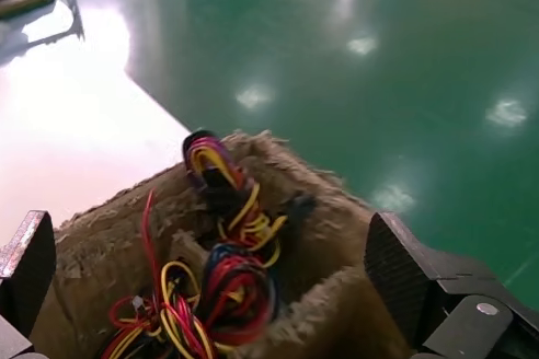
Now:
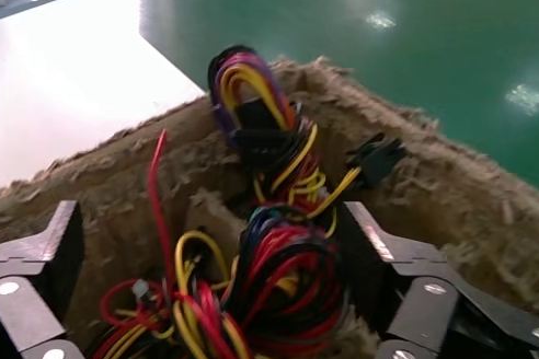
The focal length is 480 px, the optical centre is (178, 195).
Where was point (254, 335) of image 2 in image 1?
[214, 331]
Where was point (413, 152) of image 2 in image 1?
[325, 202]
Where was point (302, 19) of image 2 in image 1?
[283, 49]
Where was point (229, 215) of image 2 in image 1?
[199, 248]
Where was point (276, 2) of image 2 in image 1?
[258, 33]
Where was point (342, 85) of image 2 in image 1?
[279, 153]
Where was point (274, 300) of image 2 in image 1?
[227, 306]
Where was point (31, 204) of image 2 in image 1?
[60, 245]
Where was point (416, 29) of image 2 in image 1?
[390, 56]
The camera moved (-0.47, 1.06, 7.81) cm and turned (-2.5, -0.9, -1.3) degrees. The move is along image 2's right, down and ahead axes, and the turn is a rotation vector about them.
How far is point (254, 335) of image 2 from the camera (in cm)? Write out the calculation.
Same point in image 1: (214, 331)
Lens distortion: small
Corrected for the turn = (214, 331) rotated by (2.5, 0.9, 1.3) degrees = (218, 310)
Shift in x = 218 − 254 = -36 px
Pixels from centre = 218 − 178 = 40 px
Depth = (focal length × move right − pixels from centre × move ahead) / shift = (480 × (-0.47) − 40 × 7.81) / (-36) = (-225.6 − 312.4) / (-36) = -538 / (-36) = 14.9 cm
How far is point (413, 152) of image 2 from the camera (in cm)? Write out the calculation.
Same point in image 1: (325, 202)
Lens distortion: small
Corrected for the turn = (325, 202) rotated by (2.5, 0.9, 1.3) degrees = (333, 184)
Shift in x = 333 − 413 = -80 px
Pixels from centre = 333 − 178 = 155 px
Depth = (focal length × move right − pixels from centre × move ahead) / shift = (480 × (-0.47) − 155 × 7.81) / (-80) = (-225.6 − 1210.55) / (-80) = -1436.15 / (-80) = 18.0 cm
